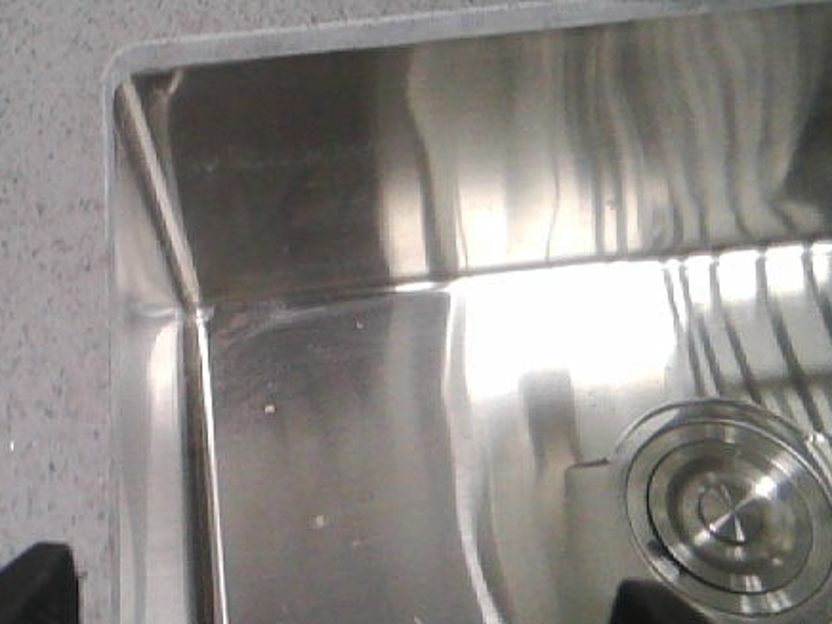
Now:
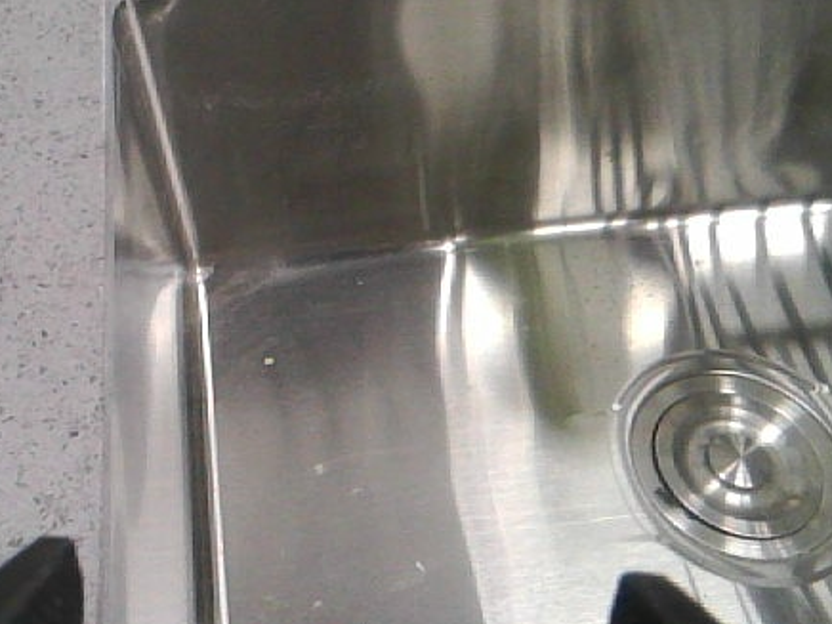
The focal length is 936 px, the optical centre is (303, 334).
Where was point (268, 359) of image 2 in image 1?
[269, 407]
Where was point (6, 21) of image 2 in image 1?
[5, 112]
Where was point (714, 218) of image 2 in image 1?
[714, 259]
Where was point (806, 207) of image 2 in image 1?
[806, 247]
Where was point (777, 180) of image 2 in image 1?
[779, 222]
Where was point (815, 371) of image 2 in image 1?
[812, 418]
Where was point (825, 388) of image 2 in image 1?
[819, 437]
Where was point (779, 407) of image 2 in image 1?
[773, 457]
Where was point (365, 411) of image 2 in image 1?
[365, 461]
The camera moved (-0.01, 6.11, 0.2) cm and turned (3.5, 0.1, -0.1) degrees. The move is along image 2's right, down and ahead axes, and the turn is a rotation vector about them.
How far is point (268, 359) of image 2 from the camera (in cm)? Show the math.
In image 1: (269, 407)
Lens distortion: small
Without the rotation = (269, 407) rotated by (-3.5, -0.1, 0.1) degrees = (267, 465)
Disparity in y = 465 − 359 = 106 px
Pixels from centre = 465 − 334 = 131 px
Depth = (focal length × move down − pixels from centre × move ahead) / disparity = (936 × 6.11 − 131 × 0.2) / 106 = (5718.96 − 26.2) / 106 = 5692.76 / 106 = 53.7 cm
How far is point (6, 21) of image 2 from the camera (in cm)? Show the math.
In image 1: (5, 112)
Lens distortion: small
Without the rotation = (5, 112) rotated by (-3.5, -0.1, 0.1) degrees = (7, 171)
Disparity in y = 171 − 21 = 150 px
Pixels from centre = 171 − 334 = -163 px
Depth = (focal length × move down − pixels from centre × move ahead) / disparity = (936 × 6.11 − (-163) × 0.2) / 150 = (5718.96 − (-32.6)) / 150 = 5751.56 / 150 = 38.3 cm
